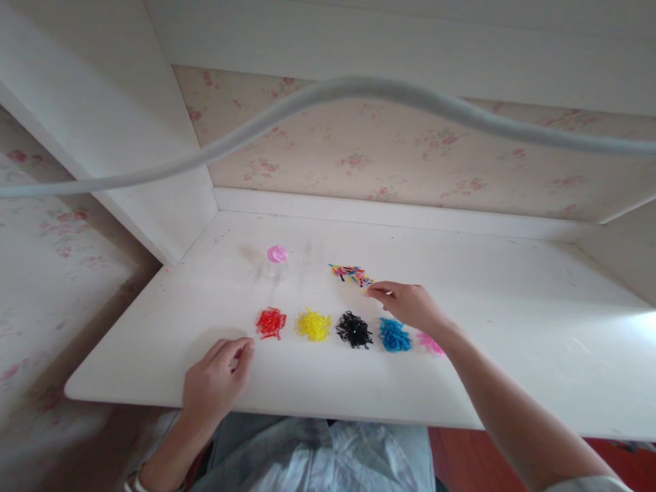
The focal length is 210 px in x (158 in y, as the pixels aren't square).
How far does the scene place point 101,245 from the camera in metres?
0.37

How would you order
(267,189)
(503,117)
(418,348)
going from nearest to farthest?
1. (418,348)
2. (503,117)
3. (267,189)

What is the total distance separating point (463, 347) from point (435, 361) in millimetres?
140

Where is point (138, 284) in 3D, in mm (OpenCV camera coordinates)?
(-476, 127, 491)

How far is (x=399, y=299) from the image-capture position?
0.35 meters

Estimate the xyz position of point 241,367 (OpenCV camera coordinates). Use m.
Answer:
(-0.129, 0.234, 0.301)

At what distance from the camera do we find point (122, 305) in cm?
43.9

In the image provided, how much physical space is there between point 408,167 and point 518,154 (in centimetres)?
23.9

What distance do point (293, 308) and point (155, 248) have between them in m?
0.32

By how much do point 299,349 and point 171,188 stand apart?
477mm

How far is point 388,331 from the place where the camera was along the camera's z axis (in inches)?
16.48

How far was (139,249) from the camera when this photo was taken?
1.574ft

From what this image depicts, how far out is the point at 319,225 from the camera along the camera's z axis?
644mm

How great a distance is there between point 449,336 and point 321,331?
201 millimetres

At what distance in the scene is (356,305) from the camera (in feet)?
1.50

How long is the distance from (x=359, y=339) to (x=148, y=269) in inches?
22.33

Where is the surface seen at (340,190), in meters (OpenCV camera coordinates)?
(0.032, -0.207, 0.603)

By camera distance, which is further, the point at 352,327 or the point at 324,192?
the point at 324,192

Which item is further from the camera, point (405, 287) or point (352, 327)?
point (352, 327)

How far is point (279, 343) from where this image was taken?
0.38m

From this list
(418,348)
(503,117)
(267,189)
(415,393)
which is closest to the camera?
(415,393)

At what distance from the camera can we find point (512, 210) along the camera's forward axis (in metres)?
0.72

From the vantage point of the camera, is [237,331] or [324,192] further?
[324,192]
